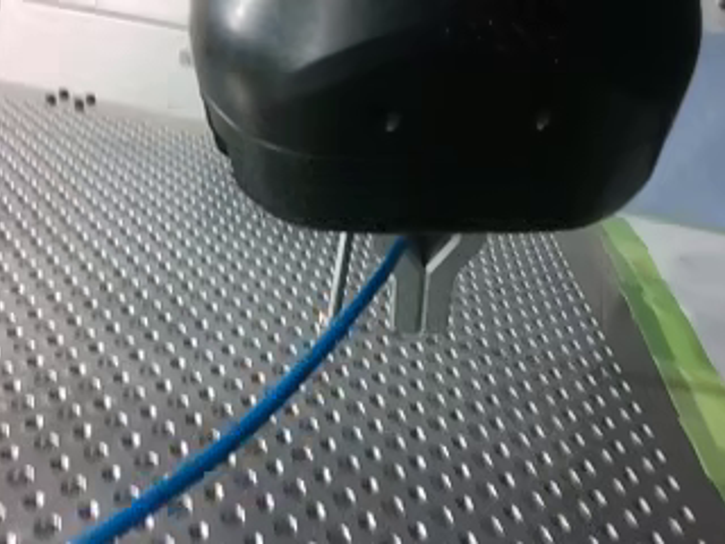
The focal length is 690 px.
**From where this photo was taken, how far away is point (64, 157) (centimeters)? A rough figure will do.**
58 centimeters

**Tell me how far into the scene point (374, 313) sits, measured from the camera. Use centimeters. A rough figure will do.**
42 centimeters

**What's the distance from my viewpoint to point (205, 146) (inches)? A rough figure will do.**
27 inches

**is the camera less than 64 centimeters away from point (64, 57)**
No

